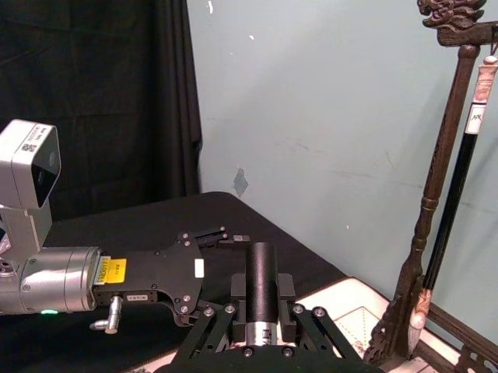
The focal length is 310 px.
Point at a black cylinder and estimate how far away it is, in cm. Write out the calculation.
Location: (261, 273)
Edges: (262, 242), (262, 321)
Size in the image = 321 - 242 = 79 px
True size: about 4.1 cm
Depth = focal length * true size / size in the image = 310 * 4.1 / 79 = 16.1 cm
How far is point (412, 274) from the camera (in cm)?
27.9
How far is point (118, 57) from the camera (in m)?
0.78
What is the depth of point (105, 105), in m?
0.79
